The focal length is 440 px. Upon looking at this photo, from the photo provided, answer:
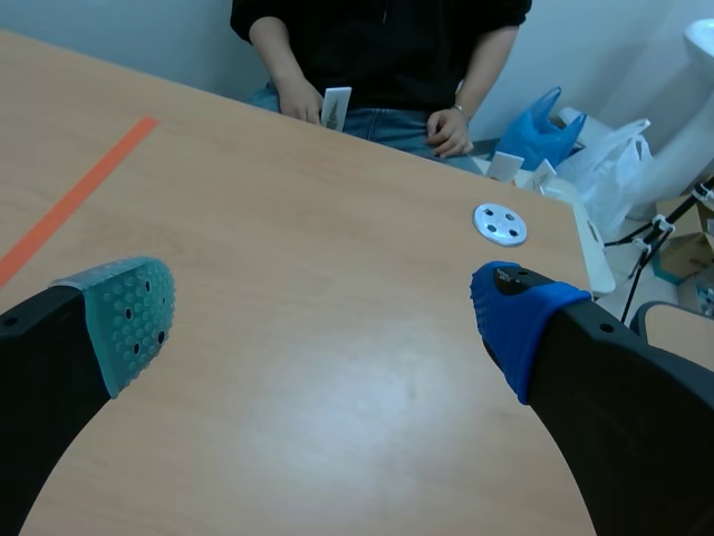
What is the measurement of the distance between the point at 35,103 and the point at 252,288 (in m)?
0.366

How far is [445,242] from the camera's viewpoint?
20.46 inches

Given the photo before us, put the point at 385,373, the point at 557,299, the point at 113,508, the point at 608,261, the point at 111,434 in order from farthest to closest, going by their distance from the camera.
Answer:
1. the point at 608,261
2. the point at 385,373
3. the point at 111,434
4. the point at 113,508
5. the point at 557,299

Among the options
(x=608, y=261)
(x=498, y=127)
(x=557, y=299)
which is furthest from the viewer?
(x=498, y=127)

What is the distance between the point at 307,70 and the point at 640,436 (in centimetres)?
91.2

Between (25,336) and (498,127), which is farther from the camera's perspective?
(498,127)

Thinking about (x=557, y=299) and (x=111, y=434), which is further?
(x=111, y=434)

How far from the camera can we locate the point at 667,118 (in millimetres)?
1968

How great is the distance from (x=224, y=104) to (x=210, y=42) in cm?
51.5

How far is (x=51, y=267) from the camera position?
1.260 feet

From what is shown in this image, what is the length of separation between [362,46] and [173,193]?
52.1 cm

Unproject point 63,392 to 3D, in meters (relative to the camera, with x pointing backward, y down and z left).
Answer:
(-0.086, 0.025, 0.060)

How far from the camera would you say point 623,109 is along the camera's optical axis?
2.085m

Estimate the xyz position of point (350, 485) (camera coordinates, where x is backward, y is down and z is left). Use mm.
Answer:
(-330, 167, 10)

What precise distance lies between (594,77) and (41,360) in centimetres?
230.6

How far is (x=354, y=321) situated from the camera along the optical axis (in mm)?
422

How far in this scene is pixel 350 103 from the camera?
2.878 ft

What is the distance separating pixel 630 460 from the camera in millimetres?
71

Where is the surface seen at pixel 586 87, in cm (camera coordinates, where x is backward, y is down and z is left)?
(-195.6, -80.5, -100.8)

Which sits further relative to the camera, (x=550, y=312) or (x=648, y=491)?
(x=550, y=312)

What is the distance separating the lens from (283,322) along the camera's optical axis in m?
0.404

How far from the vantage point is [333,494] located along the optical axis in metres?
0.323

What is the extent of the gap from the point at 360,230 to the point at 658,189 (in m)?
1.853
